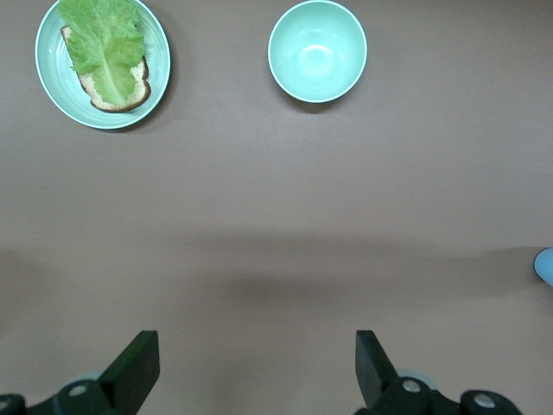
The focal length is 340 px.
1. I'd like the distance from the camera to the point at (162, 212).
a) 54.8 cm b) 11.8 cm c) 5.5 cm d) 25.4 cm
a
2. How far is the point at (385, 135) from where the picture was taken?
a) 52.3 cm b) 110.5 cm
a
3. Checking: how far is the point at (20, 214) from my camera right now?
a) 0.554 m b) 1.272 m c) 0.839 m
a
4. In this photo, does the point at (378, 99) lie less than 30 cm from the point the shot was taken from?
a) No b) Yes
a
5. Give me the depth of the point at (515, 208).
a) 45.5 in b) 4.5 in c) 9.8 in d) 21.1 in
d
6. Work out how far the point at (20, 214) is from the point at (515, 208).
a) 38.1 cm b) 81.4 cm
b
